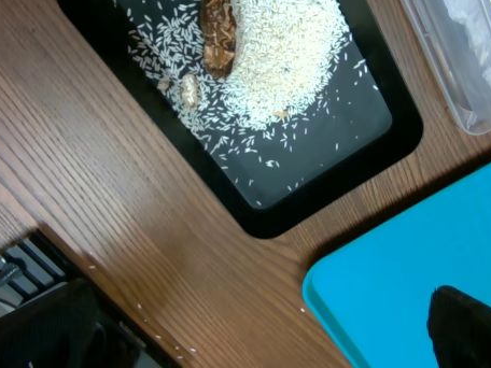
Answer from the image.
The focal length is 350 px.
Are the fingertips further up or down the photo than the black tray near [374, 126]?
The fingertips are further down in the photo.
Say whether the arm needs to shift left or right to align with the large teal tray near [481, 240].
Right for the large teal tray near [481, 240].
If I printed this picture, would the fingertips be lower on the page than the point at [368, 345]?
No.
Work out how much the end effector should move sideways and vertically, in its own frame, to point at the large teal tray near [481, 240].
The sideways and vertical offset from the gripper's axis to the large teal tray near [481, 240] is 257 mm to the right and 177 mm down.
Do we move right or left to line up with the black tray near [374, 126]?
Right, that's it.
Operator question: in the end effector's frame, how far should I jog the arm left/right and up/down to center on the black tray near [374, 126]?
Aligning the claw with the black tray near [374, 126] in the tool frame takes 106 mm to the right and 34 mm down.
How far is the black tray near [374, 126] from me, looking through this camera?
The camera is 337 mm from the black tray near [374, 126].
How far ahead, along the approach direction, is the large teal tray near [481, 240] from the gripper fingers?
It's 264 mm.
